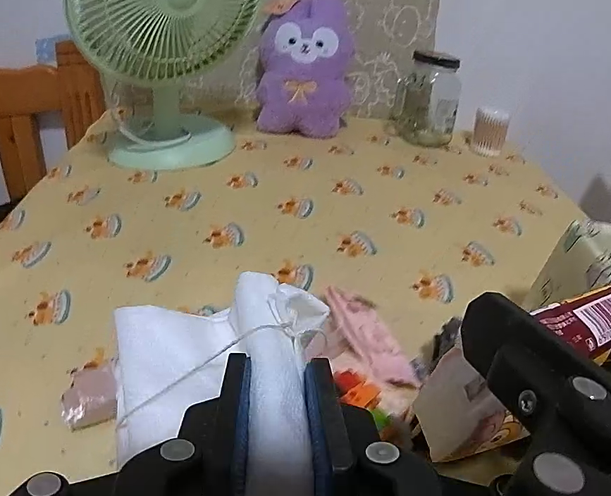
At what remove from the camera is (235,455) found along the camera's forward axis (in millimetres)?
75

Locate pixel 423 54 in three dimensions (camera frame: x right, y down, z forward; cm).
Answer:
(17.5, -27.9, 57.0)

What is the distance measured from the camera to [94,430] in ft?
0.688

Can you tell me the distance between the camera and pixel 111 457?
0.197 meters

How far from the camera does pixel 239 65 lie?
66.1 centimetres

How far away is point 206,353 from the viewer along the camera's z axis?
0.128 meters

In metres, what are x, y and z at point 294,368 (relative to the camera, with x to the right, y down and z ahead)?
(-0.003, 0.033, 0.116)

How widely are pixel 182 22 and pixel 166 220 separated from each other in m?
0.200

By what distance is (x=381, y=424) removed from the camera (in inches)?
8.24

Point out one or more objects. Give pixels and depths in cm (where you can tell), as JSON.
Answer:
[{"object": "white cloth pouch", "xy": [199, 363], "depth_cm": 12.6}, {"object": "pink packet", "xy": [361, 335], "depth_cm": 26.7}, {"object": "colourful pack", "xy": [361, 394]}]

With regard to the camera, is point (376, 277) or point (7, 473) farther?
point (376, 277)

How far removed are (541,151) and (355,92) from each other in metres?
0.408

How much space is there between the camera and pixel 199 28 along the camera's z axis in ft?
1.303

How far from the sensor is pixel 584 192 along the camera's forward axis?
83.6 centimetres

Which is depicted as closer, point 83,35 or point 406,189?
point 83,35

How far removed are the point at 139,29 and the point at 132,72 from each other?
0.174 ft

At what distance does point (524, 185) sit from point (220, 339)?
0.553 meters

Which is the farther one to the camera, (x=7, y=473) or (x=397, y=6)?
(x=397, y=6)
